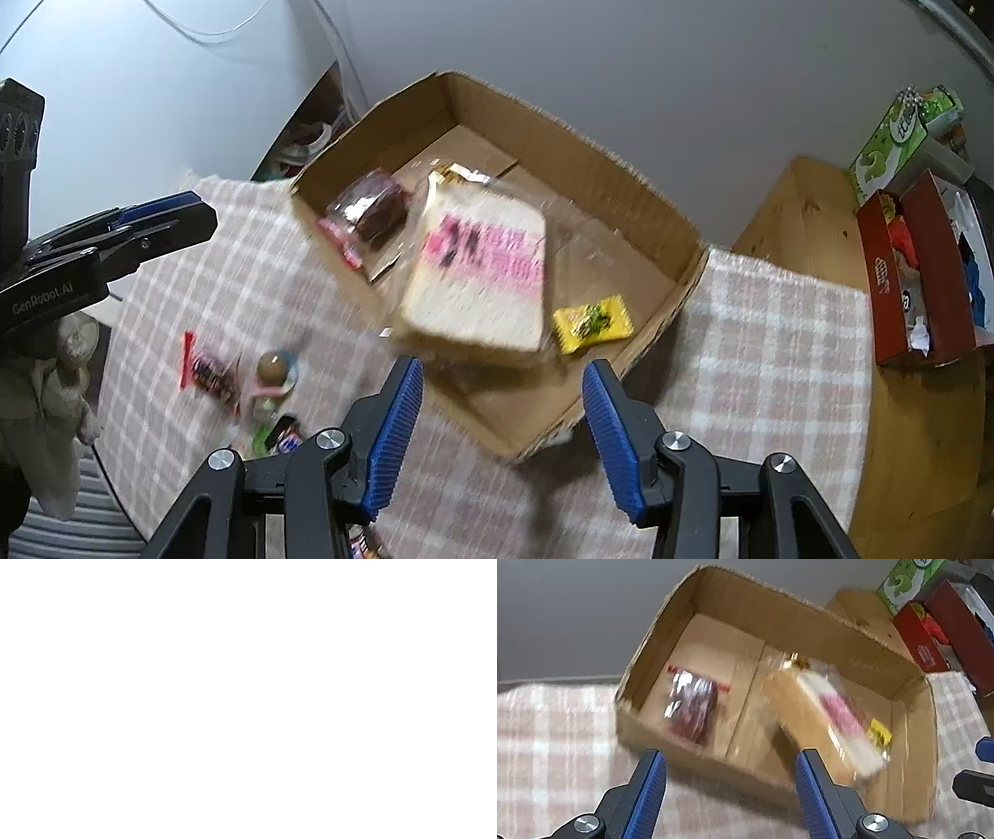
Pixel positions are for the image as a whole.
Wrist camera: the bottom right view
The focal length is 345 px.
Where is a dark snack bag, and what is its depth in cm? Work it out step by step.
Location: (690, 705)
Edges: (669, 701), (713, 713)
Apparent size = √((713 − 669)² + (713 − 701)²) = 46 px
True size ≈ 3.4 cm
Depth = focal length × true size ÷ apparent size = 345 × 3.4 ÷ 46 = 25.5 cm
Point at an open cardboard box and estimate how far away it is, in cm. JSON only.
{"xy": [855, 638], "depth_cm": 31.9}
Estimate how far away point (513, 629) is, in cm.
70.5
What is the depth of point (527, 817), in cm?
19.8
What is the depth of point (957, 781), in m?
0.163
